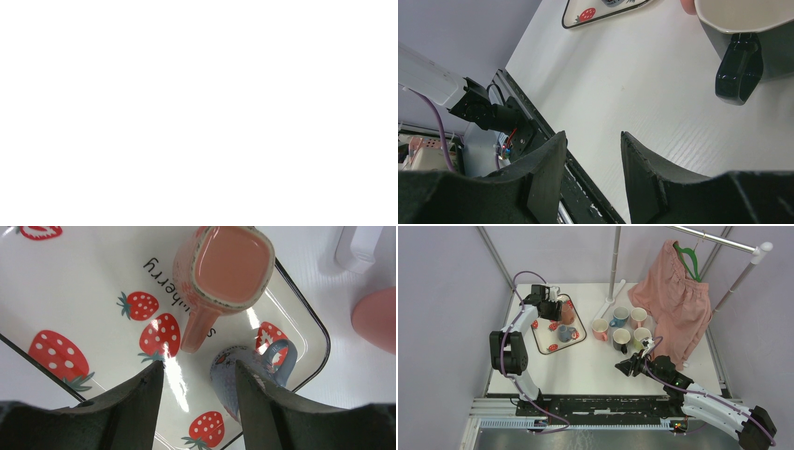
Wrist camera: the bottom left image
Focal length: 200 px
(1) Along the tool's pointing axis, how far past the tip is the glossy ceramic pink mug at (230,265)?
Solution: Approximately 0.028 meters.
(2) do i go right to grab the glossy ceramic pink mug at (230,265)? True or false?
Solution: True.
